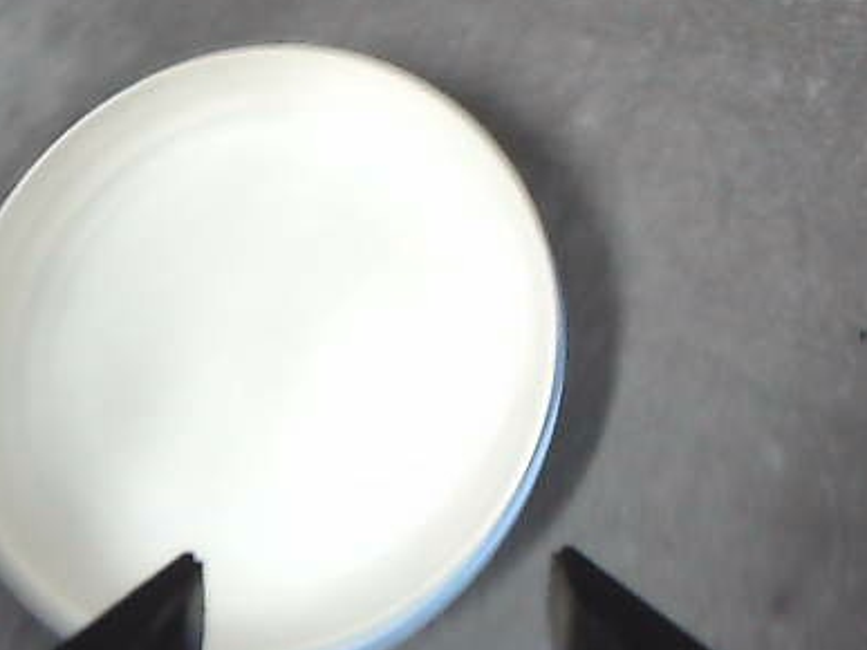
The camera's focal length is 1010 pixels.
Query: What is the Euclidean distance from the gripper fingertips to the white plate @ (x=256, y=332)? Spell it out.
Result: Twenty-two centimetres
